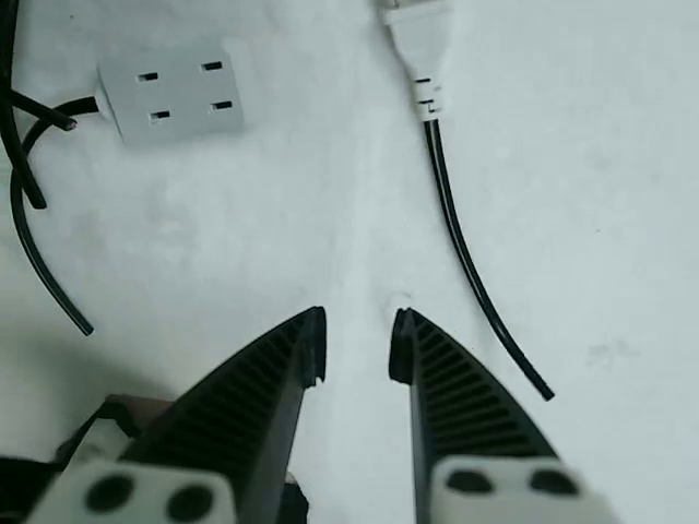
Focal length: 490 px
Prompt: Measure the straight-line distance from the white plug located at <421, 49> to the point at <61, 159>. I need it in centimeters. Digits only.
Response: 14.1

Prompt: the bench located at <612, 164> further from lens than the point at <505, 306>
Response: No.

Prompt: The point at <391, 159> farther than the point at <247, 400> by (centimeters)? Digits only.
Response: 8.8

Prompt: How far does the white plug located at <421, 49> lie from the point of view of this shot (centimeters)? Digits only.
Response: 16.8

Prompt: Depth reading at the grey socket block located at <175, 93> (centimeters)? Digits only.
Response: 15.9

